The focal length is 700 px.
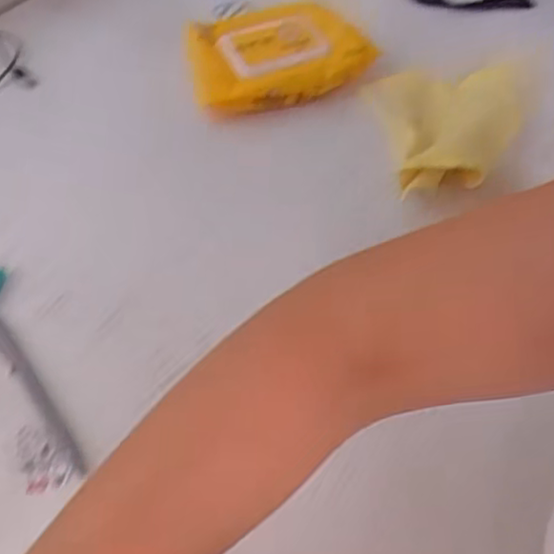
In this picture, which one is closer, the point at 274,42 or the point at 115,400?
the point at 115,400

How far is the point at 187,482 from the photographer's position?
0.252 m

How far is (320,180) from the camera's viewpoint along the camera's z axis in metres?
0.638

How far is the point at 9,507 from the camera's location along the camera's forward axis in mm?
399

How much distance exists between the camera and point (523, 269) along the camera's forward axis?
0.880 ft

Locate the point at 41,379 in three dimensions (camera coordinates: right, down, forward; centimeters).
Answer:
(-15.5, 6.7, 45.2)

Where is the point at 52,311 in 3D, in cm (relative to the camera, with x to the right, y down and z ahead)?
(-15.7, 2.4, 48.1)

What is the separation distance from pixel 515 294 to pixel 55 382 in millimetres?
305

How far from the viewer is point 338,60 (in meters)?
0.650

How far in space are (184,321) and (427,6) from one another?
1.615 feet

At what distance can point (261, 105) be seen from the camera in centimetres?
62.8

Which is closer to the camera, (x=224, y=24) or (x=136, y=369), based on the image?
(x=136, y=369)

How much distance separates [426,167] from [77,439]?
32.5 cm

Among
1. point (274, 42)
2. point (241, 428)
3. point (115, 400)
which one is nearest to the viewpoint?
point (241, 428)

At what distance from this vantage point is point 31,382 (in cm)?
44.9

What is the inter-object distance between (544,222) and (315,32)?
448mm

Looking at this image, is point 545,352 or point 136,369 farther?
point 136,369

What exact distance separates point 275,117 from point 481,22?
291 mm

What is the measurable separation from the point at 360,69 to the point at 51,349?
0.386 metres

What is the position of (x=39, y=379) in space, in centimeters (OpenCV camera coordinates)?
(-15.6, 6.8, 45.2)

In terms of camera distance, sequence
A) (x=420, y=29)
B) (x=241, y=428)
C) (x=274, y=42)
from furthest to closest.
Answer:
(x=420, y=29)
(x=274, y=42)
(x=241, y=428)

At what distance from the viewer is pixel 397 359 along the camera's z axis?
0.907ft

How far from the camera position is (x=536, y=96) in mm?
681
